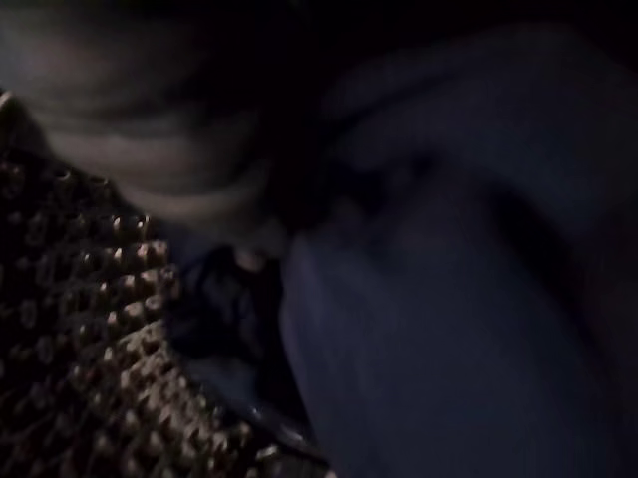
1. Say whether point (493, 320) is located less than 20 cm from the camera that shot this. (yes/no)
Yes.
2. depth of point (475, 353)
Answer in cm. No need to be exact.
Approximately 7 cm.
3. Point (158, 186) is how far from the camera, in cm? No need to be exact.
Approximately 7 cm.
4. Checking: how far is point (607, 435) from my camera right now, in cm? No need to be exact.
Approximately 7 cm.
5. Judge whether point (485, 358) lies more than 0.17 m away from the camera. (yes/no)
No.
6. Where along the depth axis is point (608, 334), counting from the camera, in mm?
Approximately 81 mm.
